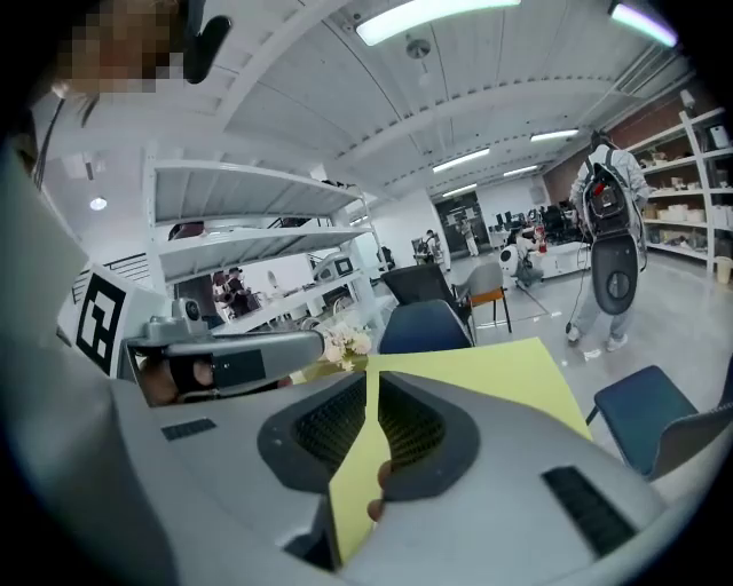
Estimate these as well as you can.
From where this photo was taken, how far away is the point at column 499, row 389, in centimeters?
Approx. 29.2 centimeters.
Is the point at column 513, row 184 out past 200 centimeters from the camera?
Yes.
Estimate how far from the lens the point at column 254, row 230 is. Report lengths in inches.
Approx. 32.0 inches.
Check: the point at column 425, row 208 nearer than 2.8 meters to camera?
No.
